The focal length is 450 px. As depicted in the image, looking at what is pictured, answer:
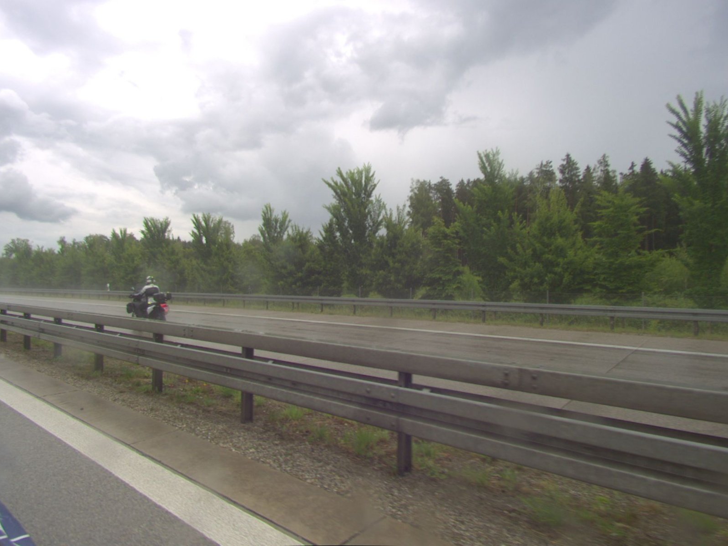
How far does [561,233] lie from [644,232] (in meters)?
2.66

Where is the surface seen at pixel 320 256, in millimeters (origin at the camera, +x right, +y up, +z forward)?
(-2644, 942, 27310)

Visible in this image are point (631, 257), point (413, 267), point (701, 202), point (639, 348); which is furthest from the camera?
point (413, 267)

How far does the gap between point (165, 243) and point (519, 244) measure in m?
29.8

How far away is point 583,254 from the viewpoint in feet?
55.7

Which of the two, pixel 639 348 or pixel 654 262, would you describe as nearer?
pixel 639 348

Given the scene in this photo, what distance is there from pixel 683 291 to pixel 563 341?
694cm

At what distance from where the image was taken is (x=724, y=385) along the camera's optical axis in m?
2.30

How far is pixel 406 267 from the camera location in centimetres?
2321

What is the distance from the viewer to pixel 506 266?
1918 centimetres

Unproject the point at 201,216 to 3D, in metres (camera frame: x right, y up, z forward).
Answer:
(-12.03, 4.04, 33.04)

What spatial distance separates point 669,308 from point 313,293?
57.6 feet

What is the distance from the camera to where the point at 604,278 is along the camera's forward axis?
16890 mm

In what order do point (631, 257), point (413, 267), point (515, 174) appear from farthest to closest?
point (413, 267), point (515, 174), point (631, 257)

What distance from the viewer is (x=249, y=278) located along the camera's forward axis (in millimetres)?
29636

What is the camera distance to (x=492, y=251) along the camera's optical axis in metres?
19.2

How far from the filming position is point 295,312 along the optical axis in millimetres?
21893

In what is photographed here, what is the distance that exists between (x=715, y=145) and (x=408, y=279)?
1227cm

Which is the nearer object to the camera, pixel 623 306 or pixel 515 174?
pixel 623 306

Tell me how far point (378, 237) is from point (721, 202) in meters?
13.3

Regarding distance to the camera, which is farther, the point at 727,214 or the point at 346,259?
the point at 346,259

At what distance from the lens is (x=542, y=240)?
18149 millimetres

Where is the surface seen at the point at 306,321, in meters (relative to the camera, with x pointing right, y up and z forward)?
(-2.20, -1.79, 17.37)
